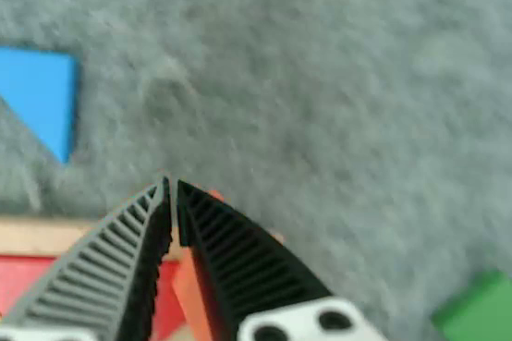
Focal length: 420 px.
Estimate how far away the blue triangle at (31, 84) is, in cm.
13.1
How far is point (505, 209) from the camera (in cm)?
18.8
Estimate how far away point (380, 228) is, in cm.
17.3
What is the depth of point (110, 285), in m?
0.087
